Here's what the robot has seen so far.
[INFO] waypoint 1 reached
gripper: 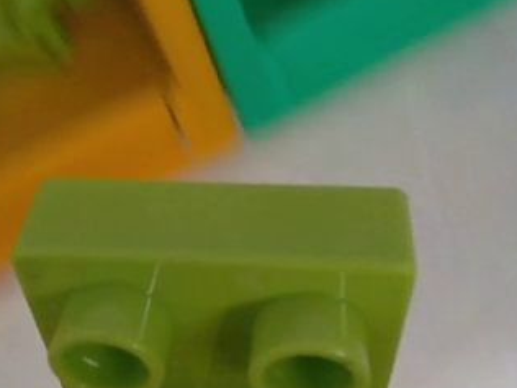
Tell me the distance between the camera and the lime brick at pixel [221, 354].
60 mm
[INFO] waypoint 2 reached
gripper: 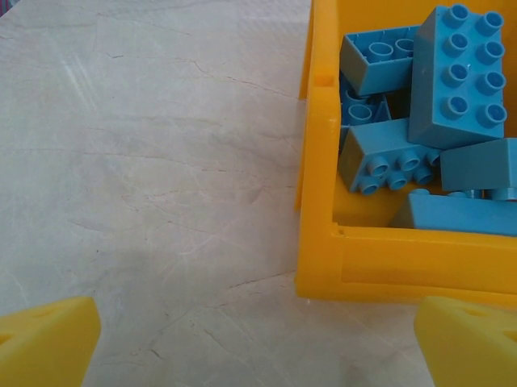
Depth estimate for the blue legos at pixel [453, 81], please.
134 mm
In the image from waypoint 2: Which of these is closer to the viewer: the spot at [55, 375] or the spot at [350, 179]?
the spot at [55, 375]
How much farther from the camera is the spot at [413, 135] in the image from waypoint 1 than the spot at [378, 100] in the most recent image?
49 mm
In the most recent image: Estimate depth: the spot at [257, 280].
146 mm
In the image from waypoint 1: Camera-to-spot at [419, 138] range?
228 mm
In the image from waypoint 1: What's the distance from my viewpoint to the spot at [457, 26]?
202 mm
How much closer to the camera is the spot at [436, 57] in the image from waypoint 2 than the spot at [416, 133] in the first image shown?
88 mm
